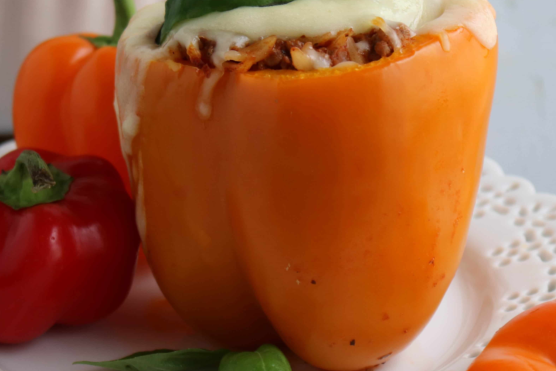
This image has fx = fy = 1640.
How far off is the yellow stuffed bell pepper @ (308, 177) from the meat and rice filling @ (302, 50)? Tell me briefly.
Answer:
Just about 1 inch.
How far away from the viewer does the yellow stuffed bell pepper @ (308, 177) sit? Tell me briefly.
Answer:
Estimated at 14 inches.
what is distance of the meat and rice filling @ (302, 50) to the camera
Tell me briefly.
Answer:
Around 14 inches.
